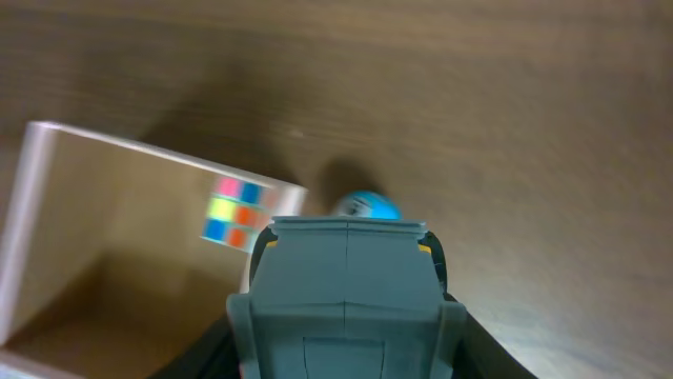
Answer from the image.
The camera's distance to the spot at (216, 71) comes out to 34.2 cm.
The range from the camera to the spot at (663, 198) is 30.0 cm.
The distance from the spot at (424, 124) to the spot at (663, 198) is 21.9 cm.
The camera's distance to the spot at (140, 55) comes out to 35.1 cm.
